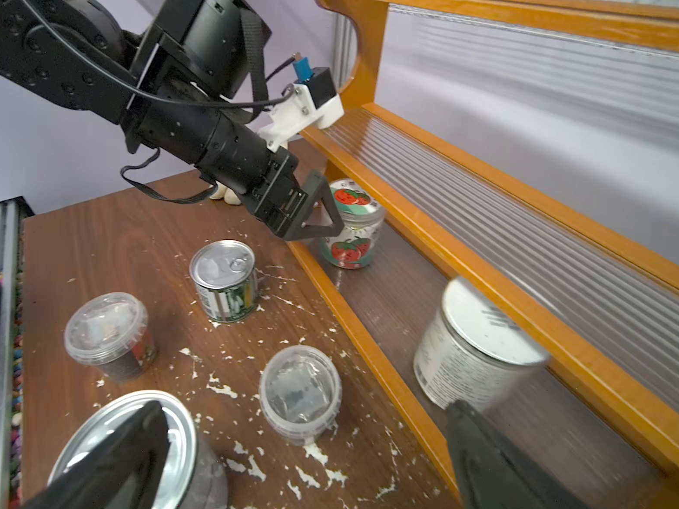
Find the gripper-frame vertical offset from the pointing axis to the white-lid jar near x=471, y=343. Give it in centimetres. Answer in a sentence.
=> The up/down offset of the white-lid jar near x=471, y=343 from the tool axis, in the gripper's frame, is 6.6cm down.
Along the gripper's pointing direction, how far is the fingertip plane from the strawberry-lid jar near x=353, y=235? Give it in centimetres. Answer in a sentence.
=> The remaining forward travel before the fingers are even with the strawberry-lid jar near x=353, y=235 is 27.9cm.
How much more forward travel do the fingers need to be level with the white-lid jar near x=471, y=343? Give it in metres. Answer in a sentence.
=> The along-axis distance from the fingertips to the white-lid jar near x=471, y=343 works out to 0.106m.
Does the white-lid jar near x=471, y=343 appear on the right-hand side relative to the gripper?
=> Yes
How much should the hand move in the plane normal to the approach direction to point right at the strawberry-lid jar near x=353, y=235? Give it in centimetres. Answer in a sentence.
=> The sideways and vertical offset from the gripper's axis to the strawberry-lid jar near x=353, y=235 is 6.1cm right and 5.8cm down.
